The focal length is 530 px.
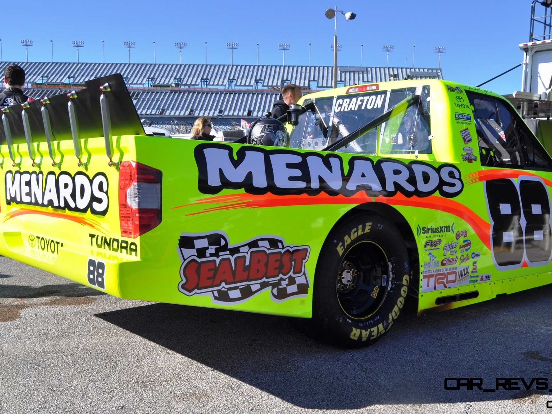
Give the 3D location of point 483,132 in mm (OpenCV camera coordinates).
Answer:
(1651, -590, 4173)

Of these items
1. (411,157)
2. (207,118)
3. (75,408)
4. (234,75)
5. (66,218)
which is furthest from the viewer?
(234,75)

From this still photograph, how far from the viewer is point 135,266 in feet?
8.12

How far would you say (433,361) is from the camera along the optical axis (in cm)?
314

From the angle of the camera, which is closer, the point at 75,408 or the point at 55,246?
the point at 75,408

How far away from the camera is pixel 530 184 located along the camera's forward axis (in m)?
4.34

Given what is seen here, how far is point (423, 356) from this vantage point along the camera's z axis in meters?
3.22

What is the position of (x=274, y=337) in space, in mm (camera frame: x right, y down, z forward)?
(-12, 852, 3478)

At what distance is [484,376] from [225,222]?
1699 mm

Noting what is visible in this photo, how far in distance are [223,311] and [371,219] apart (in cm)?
144

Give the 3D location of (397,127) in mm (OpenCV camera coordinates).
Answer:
(971, -637, 4207)

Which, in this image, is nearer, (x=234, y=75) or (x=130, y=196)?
(x=130, y=196)

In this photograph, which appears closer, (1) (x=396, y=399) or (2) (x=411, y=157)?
(1) (x=396, y=399)

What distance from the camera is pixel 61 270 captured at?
2.97 metres

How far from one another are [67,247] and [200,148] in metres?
1.00

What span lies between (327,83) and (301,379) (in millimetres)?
53760

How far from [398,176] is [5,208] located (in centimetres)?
268

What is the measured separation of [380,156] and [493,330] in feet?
5.21

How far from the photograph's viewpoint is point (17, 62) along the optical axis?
185 feet

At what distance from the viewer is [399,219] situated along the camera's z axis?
345cm

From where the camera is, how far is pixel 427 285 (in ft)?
11.8

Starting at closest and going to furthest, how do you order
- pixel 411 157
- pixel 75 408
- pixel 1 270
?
pixel 75 408 < pixel 411 157 < pixel 1 270

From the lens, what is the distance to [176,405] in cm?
250
